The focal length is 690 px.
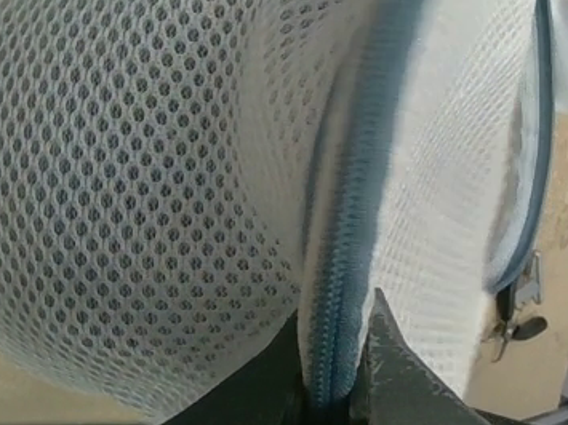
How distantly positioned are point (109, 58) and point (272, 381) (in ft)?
0.299

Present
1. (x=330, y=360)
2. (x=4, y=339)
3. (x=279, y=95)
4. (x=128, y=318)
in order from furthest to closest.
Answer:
(x=4, y=339)
(x=128, y=318)
(x=279, y=95)
(x=330, y=360)

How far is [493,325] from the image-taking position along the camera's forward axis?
523 millimetres

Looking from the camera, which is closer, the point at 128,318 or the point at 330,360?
the point at 330,360

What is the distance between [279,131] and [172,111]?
0.096ft

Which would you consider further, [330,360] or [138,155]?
[138,155]

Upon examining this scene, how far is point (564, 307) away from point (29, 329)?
0.560 m

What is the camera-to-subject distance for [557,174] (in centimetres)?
54.9

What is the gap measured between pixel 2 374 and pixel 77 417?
0.039 metres

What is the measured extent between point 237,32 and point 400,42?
5.4 centimetres

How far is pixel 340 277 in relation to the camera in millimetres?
103

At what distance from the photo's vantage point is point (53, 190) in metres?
0.163

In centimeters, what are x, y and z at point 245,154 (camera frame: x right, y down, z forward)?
(-0.7, -1.2, 14.5)

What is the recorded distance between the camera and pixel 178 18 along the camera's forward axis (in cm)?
15.4

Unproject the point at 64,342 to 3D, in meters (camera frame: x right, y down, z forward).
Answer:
(-0.051, 0.031, 0.174)

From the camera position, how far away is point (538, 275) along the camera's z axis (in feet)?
1.786

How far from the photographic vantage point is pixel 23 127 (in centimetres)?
16.5

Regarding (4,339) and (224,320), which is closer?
(224,320)

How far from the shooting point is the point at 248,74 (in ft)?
0.475

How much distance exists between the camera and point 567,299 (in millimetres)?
632

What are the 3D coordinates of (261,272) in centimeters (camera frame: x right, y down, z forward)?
(-0.4, 1.2, 14.6)

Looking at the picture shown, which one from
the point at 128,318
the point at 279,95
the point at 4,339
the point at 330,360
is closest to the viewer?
the point at 330,360

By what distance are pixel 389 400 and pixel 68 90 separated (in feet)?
0.354
